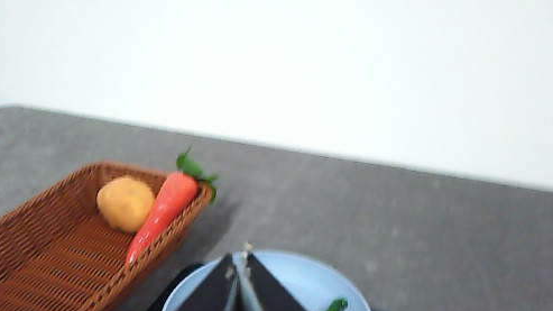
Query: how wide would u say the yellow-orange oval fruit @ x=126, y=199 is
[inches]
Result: roughly 2.5 inches
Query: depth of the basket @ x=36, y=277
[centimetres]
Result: Estimated at 54.9 centimetres.
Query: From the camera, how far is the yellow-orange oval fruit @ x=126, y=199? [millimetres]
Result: Roughly 593 millimetres from the viewpoint.
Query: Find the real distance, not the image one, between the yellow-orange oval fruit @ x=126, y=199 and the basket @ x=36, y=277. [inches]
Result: Approximately 5.0 inches.
